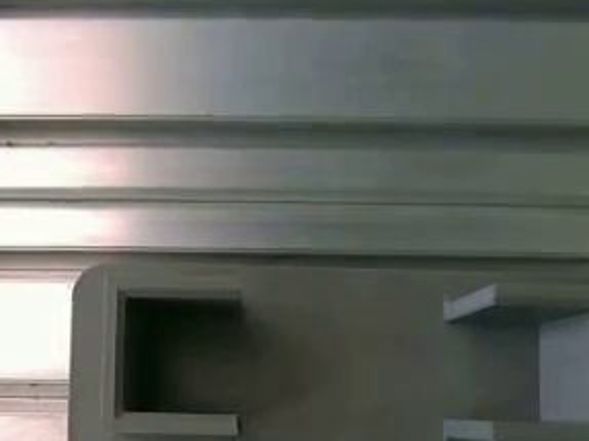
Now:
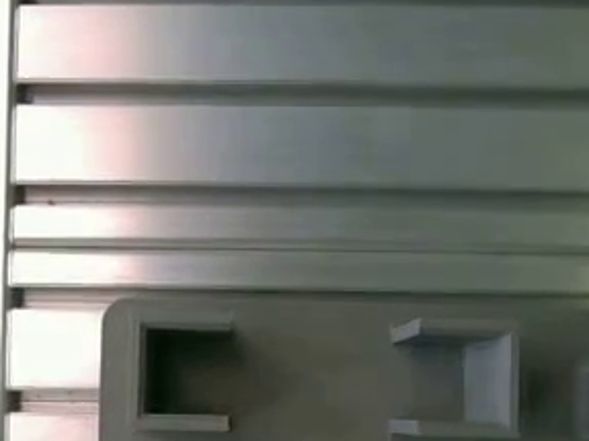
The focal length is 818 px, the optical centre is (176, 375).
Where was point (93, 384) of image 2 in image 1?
[62, 374]
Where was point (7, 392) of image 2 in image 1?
out of view
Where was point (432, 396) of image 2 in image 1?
[497, 389]
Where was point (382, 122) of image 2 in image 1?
[431, 39]
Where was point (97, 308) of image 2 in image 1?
[67, 277]
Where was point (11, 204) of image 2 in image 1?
out of view
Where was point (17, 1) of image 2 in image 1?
out of view
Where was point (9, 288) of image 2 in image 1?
out of view
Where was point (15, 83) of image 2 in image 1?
out of view
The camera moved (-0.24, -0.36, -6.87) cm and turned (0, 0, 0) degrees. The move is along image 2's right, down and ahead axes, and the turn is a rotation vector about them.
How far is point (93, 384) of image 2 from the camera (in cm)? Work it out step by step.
Same point in image 1: (62, 374)
Lens distortion: small
Corrected for the turn = (62, 374) rotated by (0, 0, 0) degrees = (62, 374)
Parallax in x = 62 - 93 = -31 px
Pixels from centre = 62 - 176 = -114 px
Depth = (focal length * move right - pixels from centre * move ahead) / parallax = (818 * (-0.24) - (-114) * (-6.87)) / (-31) = (-196.32 - 783.18) / (-31) = -979.5 / (-31) = 31.6 cm
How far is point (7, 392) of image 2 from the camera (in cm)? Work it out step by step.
Same point in image 1: out of view, so can't triangulate
Depth by eye: about 31.6 cm
